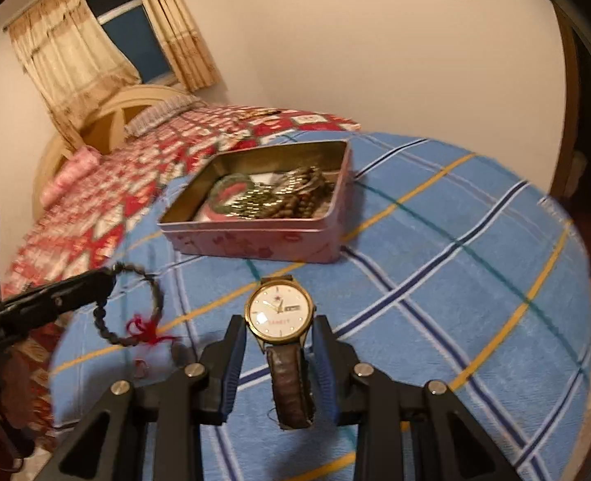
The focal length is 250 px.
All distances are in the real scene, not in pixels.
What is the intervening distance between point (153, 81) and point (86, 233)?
1.97m

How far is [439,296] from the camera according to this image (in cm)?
15.5

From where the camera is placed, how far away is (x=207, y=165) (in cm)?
33.0

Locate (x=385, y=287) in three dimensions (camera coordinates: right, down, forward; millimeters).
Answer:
(68, 34, 177)

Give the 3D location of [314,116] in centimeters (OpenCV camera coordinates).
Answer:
(5.2, -31.7, 58.9)

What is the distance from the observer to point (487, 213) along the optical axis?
190 millimetres

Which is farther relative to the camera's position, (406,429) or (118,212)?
(118,212)

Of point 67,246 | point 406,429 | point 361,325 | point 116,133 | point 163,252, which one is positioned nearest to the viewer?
point 406,429

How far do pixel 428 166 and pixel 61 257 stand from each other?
2.455 feet

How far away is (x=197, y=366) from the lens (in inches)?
2.89

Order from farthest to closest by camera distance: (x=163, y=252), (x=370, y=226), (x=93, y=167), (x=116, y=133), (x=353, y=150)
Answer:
(x=116, y=133)
(x=93, y=167)
(x=353, y=150)
(x=163, y=252)
(x=370, y=226)

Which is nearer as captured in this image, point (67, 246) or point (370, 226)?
point (370, 226)

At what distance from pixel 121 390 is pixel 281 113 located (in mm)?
745

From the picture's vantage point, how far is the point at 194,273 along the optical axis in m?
0.24

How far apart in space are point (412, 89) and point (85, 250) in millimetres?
1447

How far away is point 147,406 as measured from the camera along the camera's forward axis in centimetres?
5.6

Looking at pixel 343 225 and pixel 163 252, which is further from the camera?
pixel 163 252

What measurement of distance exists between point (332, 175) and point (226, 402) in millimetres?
280

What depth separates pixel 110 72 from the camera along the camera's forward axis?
4.252 ft

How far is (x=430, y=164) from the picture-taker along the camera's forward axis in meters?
0.26

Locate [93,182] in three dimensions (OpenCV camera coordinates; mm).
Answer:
(-1066, -340, 994)

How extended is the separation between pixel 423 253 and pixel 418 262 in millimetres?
10

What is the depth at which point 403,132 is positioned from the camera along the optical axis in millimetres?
1250
